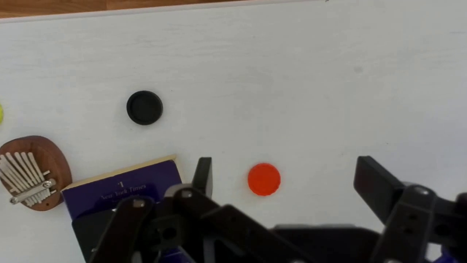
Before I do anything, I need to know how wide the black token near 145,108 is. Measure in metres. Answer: It's about 0.032 metres across.
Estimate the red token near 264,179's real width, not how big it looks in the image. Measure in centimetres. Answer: roughly 3.3 centimetres
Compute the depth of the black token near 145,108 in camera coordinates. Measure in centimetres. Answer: Around 24.8 centimetres.
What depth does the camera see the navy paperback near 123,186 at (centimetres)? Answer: It's about 23.0 centimetres away.
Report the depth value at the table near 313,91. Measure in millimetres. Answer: Roughly 253 millimetres.
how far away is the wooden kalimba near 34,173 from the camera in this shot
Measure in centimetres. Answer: I'd estimate 23.4 centimetres.
